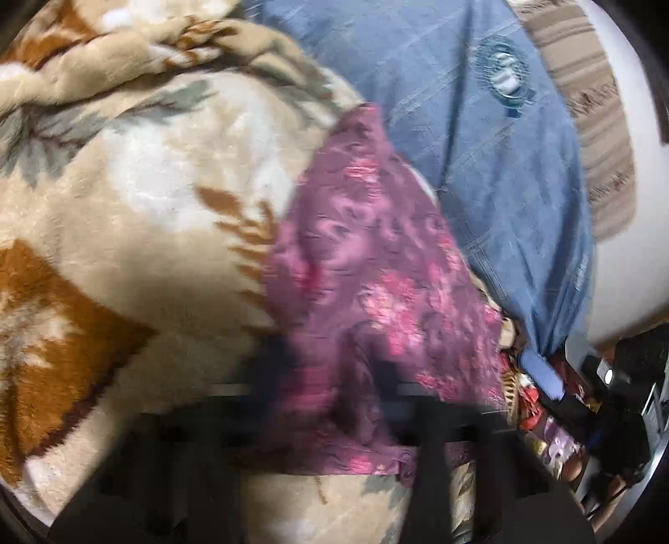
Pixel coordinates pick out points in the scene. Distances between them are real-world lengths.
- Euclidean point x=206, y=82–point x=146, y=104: 4.1 cm
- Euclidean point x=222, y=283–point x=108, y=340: 5.8 cm
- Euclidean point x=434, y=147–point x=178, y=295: 39.4 cm
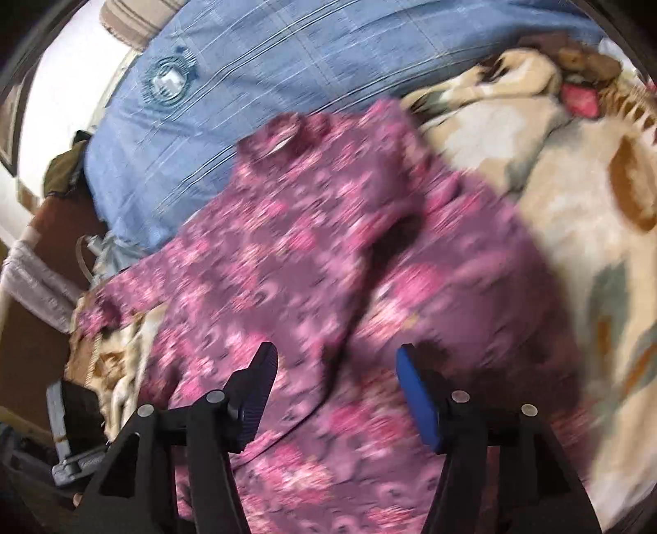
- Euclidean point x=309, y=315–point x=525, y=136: 25.2 cm
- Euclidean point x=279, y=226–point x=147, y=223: 45.5 cm
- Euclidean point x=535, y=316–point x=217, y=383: 22.9 cm
